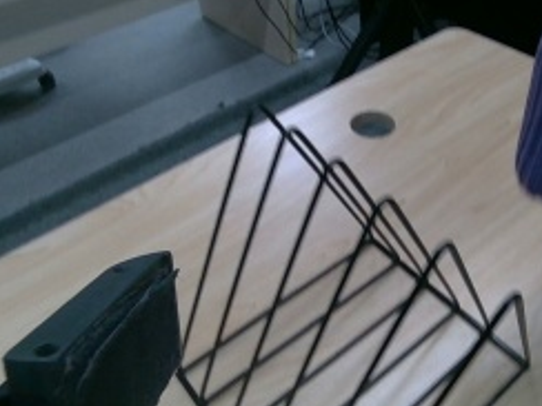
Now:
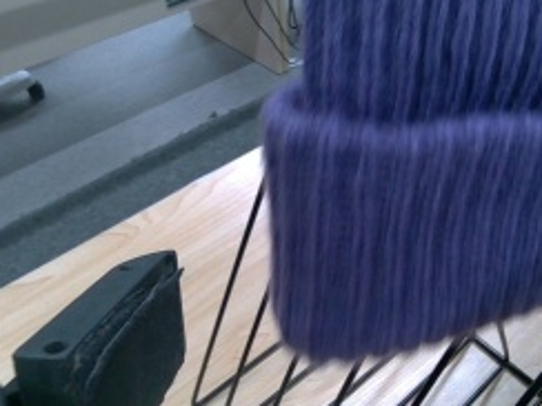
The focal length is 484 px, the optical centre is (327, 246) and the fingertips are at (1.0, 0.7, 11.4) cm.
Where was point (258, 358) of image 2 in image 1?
[231, 336]
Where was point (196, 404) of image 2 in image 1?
[182, 370]
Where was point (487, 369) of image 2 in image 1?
[469, 340]
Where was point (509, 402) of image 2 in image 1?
[489, 374]
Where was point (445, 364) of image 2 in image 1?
[425, 336]
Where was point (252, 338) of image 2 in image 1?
[225, 318]
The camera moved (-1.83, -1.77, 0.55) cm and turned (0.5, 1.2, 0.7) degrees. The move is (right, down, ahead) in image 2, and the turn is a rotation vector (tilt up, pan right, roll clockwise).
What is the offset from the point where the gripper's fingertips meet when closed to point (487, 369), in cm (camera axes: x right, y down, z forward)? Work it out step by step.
Match in image 1: (469, 340)
Lens distortion: small
Corrected for the turn = (469, 340) rotated by (-0.5, -1.2, -0.7) degrees = (459, 342)
Parallax in x = 459 - 487 = -28 px
Pixels from centre = 459 - 327 = 132 px
Depth = (focal length × move right - pixels from centre × move ahead) / parallax = (484 × (-1.83) - 132 × 0.55) / (-28) = (-885.72 - 72.6) / (-28) = -958.32 / (-28) = 34.2 cm
Right of the camera = (x - centre x) × depth / focal length = (487 - 327) × 34.2 / 484 = 11.3 cm
Down from the camera = (y - centre y) × depth / focal length = (369 - 246) × 34.2 / 484 = 8.7 cm
From the fingertips = (right, down, depth) - fingertips = (11.3, 8.7, 34.2) - (1.0, 0.7, 11.4) = (10.3, 8.0, 22.8) cm
Is that point where the fingertips would close? no
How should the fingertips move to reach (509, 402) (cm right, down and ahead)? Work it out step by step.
Match in image 1: (489, 374)
Lens distortion: small
Corrected for the turn = (489, 374) rotated by (-0.5, -1.2, -0.7) degrees = (480, 376)
Parallax in x = 480 - 509 = -29 px
Pixels from centre = 480 - 327 = 153 px
Depth = (focal length × move right - pixels from centre × move ahead) / parallax = (484 × (-1.83) - 153 × 0.55) / (-29) = (-885.72 - 84.15) / (-29) = -969.87 / (-29) = 33.4 cm
Right of the camera ≈ 12.7 cm
Down from the camera ≈ 10.9 cm
From the fingertips = (right, down, depth) - fingertips = (12.7, 10.9, 33.4) - (1.0, 0.7, 11.4) = (11.7, 10.2, 22.0) cm
Is that point where the fingertips would close? no
